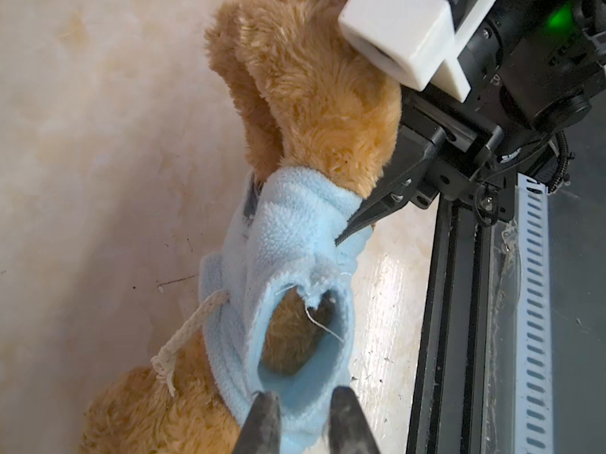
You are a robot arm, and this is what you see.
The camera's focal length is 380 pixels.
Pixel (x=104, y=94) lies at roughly 376 mm from the camera.
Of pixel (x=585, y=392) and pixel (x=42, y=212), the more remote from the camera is pixel (x=585, y=392).
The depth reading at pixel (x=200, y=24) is 435 mm.
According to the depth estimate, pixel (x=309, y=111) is 147 mm from the camera.
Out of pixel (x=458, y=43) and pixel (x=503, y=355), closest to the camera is pixel (x=458, y=43).
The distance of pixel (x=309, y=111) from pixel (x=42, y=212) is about 290 mm.
